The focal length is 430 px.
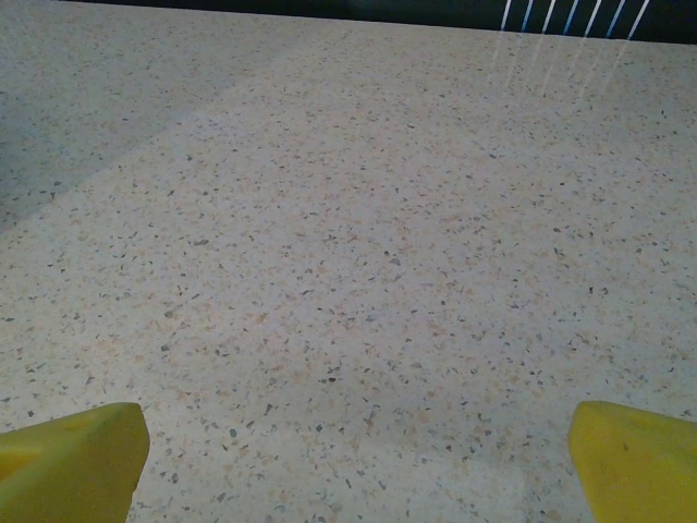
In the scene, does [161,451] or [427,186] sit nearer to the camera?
[161,451]

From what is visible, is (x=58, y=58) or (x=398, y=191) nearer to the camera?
(x=398, y=191)

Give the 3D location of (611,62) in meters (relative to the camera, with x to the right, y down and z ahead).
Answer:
(0.212, -0.165, 0.342)

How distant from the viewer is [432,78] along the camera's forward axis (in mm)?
326

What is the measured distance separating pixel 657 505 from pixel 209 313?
173 mm

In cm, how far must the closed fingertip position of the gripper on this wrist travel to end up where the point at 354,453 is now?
7.5

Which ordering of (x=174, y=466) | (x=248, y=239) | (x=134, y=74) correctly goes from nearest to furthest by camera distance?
(x=174, y=466), (x=248, y=239), (x=134, y=74)

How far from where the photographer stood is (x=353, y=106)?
0.303 metres

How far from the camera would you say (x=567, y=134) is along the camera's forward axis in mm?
282

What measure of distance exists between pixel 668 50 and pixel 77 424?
47.1 centimetres

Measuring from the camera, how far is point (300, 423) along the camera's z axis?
6.53 inches

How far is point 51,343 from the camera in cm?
18.7

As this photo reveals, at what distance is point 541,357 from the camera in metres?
0.182

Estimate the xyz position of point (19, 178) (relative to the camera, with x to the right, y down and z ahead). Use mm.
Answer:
(-202, -53, 257)

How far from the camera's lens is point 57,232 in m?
0.229

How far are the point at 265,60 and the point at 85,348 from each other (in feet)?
0.864

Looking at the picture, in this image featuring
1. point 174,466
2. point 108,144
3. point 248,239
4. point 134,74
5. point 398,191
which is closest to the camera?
point 174,466

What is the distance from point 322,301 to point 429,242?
0.065 m

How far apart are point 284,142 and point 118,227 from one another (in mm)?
113

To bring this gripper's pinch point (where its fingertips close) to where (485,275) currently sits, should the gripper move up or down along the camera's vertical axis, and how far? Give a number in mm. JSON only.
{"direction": "up", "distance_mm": 30}

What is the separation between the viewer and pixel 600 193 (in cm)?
24.6

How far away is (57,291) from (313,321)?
126 mm

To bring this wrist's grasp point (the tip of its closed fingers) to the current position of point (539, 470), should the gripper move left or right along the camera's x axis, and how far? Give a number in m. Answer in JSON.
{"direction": "right", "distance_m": 0.068}

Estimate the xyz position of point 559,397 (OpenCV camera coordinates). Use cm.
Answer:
(8.5, 5.3, 17.2)

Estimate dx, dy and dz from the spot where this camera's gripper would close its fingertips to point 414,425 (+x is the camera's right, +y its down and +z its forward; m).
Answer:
(0.024, 0.027, 0.072)

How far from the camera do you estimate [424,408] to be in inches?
6.67

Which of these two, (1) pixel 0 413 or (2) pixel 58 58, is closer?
(1) pixel 0 413
